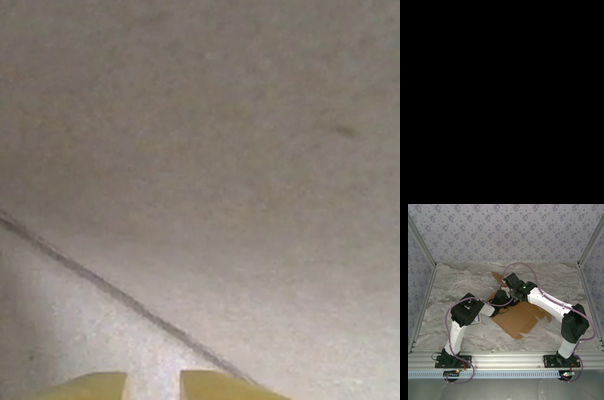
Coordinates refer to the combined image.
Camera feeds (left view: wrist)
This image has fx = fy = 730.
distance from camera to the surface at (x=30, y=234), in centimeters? Estimated at 11.1 centimeters.
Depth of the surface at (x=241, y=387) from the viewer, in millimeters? About 85 millimeters from the camera.
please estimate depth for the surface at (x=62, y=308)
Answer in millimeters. 112 millimeters, roughly.
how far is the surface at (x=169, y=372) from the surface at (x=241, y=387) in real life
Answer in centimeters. It's about 4.2 centimeters.
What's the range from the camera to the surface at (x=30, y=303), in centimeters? Estimated at 10.7 centimeters.
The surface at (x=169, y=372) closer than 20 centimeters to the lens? yes
